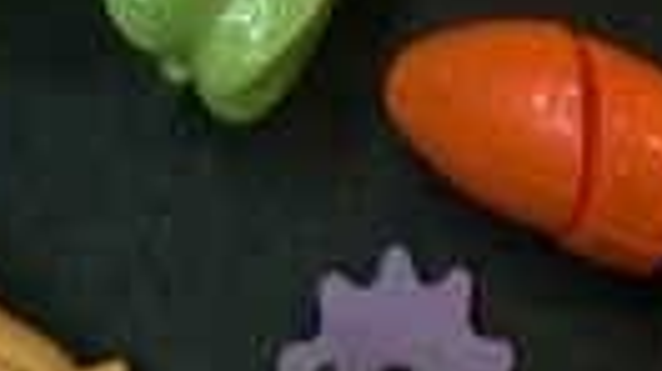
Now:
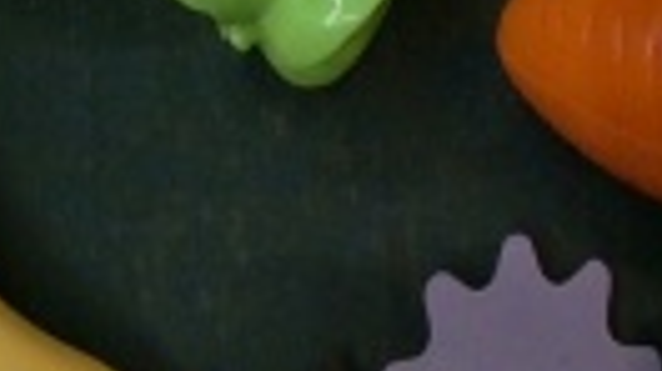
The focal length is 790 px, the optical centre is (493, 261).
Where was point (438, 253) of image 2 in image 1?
[333, 258]
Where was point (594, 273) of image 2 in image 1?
[459, 278]
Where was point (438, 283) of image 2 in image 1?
[332, 282]
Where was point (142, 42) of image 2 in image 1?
[97, 86]
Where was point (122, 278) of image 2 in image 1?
[66, 274]
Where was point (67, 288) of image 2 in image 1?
[17, 281]
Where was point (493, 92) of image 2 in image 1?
[383, 139]
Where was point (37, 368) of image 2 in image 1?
out of view
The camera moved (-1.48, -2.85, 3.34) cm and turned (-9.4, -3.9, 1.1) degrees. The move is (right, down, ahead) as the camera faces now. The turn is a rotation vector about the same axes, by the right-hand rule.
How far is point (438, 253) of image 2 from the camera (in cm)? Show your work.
In image 1: (333, 258)
Lens distortion: small
With the camera's turn undone = (333, 258) rotated by (9.4, 3.9, -1.1) degrees = (385, 130)
Disparity in y = 130 - 253 = -123 px
Pixels from centre = 130 - 261 = -131 px
Depth = (focal length * move down - pixels from centre * move ahead) / disparity = (790 * (-2.85) - (-131) * 3.34) / (-123) = (-2251.5 - (-437.54)) / (-123) = -1813.96 / (-123) = 14.7 cm
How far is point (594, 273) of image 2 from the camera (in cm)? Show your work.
In image 1: (459, 278)
Lens distortion: small
With the camera's turn undone = (459, 278) rotated by (9.4, 3.9, -1.1) degrees = (512, 148)
Disparity in y = 148 - 273 = -125 px
Pixels from centre = 148 - 261 = -113 px
Depth = (focal length * move down - pixels from centre * move ahead) / disparity = (790 * (-2.85) - (-113) * 3.34) / (-125) = (-2251.5 - (-377.42)) / (-125) = -1874.08 / (-125) = 15.0 cm
